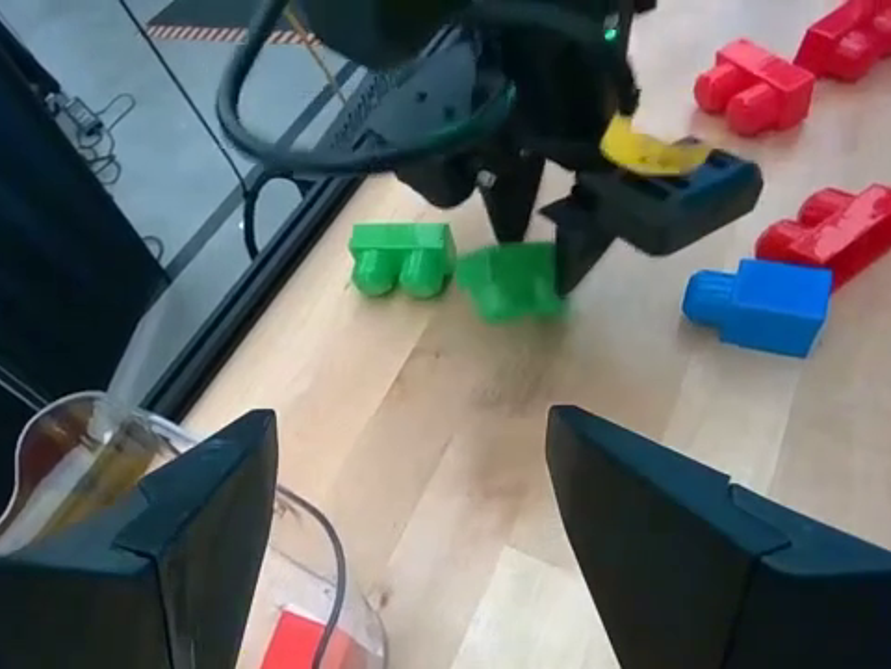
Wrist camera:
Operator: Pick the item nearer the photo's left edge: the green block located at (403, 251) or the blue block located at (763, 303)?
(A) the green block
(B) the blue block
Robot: (A)
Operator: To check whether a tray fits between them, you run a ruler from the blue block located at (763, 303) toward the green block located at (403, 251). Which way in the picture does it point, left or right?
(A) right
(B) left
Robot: (B)
